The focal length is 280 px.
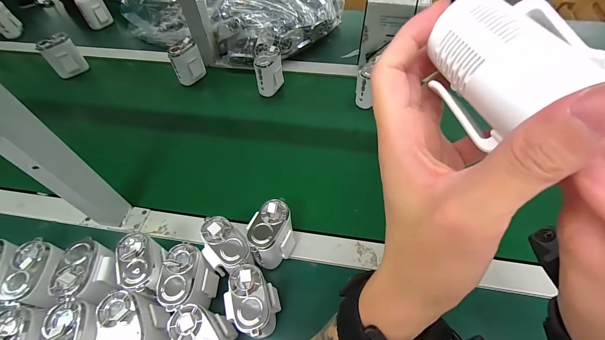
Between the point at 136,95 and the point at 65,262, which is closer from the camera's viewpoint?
the point at 65,262

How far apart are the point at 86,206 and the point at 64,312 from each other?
144 millimetres

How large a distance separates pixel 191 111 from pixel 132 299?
0.50m

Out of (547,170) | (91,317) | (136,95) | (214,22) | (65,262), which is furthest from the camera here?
(214,22)

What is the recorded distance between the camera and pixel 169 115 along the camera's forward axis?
0.62 m

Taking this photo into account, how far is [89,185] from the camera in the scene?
0.37 metres

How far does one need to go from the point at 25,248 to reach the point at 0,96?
0.18m

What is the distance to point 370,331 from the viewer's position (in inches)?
5.80

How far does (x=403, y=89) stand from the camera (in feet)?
0.47

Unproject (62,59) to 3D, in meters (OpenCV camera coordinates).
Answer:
(-0.554, -0.256, 0.641)

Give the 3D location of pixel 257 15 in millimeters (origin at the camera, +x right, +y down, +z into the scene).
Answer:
(-101, -350, 627)

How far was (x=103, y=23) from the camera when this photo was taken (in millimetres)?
809

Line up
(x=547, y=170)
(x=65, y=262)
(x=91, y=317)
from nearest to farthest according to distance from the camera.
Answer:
(x=547, y=170) → (x=91, y=317) → (x=65, y=262)

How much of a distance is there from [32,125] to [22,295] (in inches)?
7.40

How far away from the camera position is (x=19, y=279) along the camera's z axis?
0.31 meters

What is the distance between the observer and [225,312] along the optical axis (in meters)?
0.30

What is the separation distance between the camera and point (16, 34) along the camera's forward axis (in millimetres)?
780

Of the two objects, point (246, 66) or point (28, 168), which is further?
point (246, 66)

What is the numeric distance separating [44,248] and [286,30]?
591 millimetres

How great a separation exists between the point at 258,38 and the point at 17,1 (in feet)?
2.89

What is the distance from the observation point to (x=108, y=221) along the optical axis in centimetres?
41.9

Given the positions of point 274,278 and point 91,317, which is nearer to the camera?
point 91,317

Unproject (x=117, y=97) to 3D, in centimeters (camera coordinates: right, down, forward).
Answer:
(-33.5, -13.2, 50.2)
